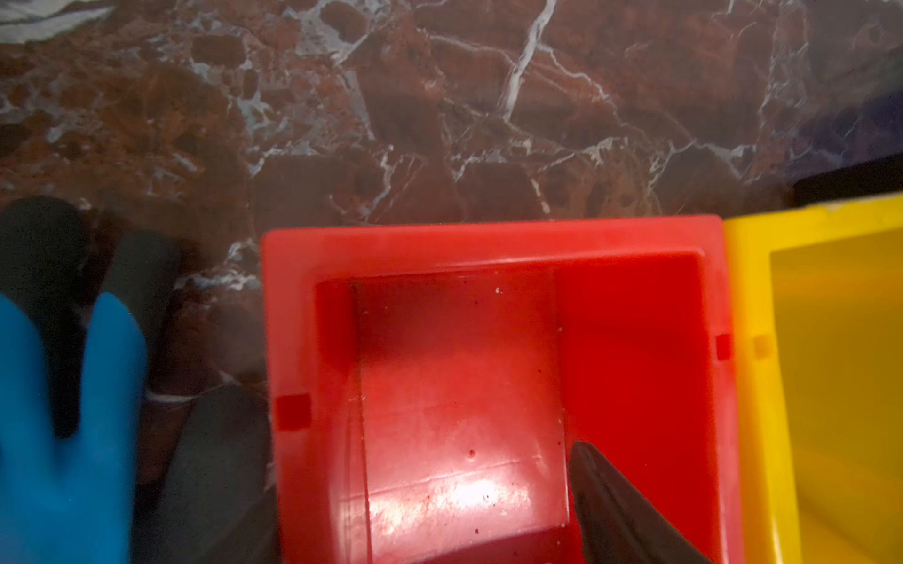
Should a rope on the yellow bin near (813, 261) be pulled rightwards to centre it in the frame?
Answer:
no
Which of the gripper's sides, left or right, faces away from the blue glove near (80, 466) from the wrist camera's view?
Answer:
right
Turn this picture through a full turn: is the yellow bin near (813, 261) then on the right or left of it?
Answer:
right
